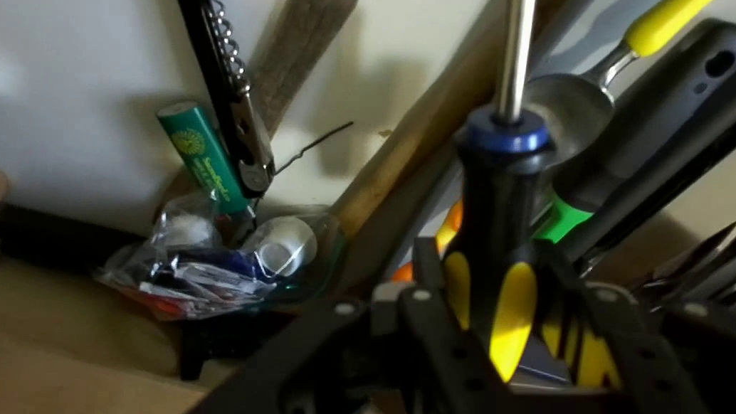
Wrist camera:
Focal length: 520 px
> Depth reading at the spot at 267,353? Tell me briefly.
103 mm or so.
> Is the spot at 201,205 at less than 600 mm from the camera?
Yes.
> Could you estimate how far the spot at 732,89 is from the camera? Tell me briefly.
243 mm, roughly.
> How far back from the lens is the spot at 523,174? Tell me briefly.
The camera is 133 mm from the spot at 523,174.
> Distance of the spot at 655,412 from the lens? Tell me briefly.
It's roughly 79 mm from the lens.
> Which is nearest the camera out of the spot at 25,182 and the spot at 586,210? Tell me briefly.
The closer one is the spot at 586,210.
> distance from the spot at 586,210 to the spot at 201,205? Tell me briefly.
That's roughly 220 mm.
> Compute the norm of the vector from the spot at 267,353 to the spot at 655,412. Tell me briefly.
Straight line: 69 mm.
